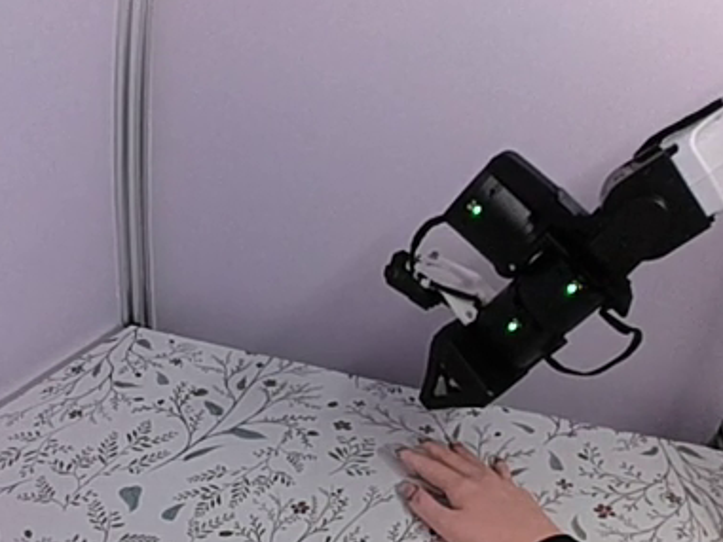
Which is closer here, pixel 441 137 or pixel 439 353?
pixel 439 353

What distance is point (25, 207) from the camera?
0.61 meters

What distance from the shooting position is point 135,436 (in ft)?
1.77

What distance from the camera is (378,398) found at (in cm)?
64.3

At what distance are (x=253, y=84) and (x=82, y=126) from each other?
0.20 meters

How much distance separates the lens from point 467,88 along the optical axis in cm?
63.0

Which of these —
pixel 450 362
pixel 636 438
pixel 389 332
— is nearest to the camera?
pixel 450 362

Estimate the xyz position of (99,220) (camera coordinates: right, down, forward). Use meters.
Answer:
(-0.314, -0.065, 0.736)

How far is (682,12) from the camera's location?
54.5cm

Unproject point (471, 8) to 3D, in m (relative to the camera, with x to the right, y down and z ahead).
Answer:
(0.107, -0.264, 0.606)

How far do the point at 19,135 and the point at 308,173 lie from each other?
1.022 ft

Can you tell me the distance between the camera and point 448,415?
62.2cm

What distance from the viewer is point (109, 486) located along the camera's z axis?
47.2 centimetres

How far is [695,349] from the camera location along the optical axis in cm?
63.4

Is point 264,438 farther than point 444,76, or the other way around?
point 444,76

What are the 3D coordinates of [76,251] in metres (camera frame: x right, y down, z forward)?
(-0.329, -0.028, 0.701)

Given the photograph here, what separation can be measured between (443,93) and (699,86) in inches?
10.17

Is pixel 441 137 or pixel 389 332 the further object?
pixel 389 332

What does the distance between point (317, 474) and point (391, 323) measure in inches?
9.72

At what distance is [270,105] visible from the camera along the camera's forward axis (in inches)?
27.43

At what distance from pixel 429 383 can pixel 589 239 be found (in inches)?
7.85

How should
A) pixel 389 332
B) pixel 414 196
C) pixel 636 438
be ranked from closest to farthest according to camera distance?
pixel 636 438 < pixel 414 196 < pixel 389 332

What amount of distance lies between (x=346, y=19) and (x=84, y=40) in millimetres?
288
